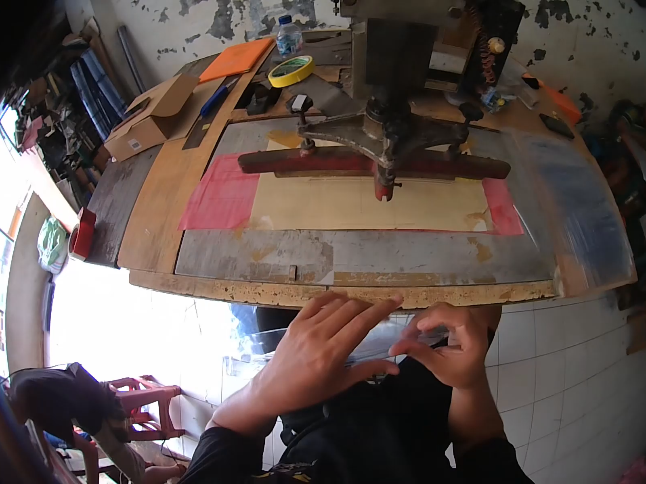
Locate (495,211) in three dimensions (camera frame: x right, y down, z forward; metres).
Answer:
(0.330, -0.059, 0.392)

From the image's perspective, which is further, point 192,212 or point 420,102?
point 420,102

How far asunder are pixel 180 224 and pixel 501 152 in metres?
0.733

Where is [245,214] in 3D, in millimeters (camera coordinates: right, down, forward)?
(-144, -51, 443)

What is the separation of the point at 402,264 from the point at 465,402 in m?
0.239

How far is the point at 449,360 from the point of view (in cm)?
21.6

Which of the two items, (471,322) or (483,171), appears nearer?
(471,322)

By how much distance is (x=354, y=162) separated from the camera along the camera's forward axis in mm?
393

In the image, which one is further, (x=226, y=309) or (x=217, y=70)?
(x=226, y=309)

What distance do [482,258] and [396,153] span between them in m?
0.240

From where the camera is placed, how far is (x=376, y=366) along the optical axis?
23.2 cm

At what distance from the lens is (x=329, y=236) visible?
16.05 inches

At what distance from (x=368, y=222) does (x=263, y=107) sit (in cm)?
42.2

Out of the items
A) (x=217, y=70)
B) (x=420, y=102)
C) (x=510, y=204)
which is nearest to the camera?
(x=510, y=204)

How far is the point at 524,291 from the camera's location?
330 millimetres

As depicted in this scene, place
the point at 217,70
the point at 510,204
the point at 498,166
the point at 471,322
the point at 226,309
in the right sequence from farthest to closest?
the point at 226,309, the point at 217,70, the point at 510,204, the point at 498,166, the point at 471,322

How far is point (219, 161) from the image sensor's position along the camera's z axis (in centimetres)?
51.5

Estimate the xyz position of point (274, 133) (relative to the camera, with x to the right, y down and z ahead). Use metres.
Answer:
(-0.118, -0.249, 0.529)

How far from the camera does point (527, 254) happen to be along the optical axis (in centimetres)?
34.8

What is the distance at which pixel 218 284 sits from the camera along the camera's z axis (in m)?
0.396

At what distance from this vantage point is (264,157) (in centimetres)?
39.7

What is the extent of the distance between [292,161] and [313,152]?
0.037 meters

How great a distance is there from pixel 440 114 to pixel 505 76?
0.781 feet
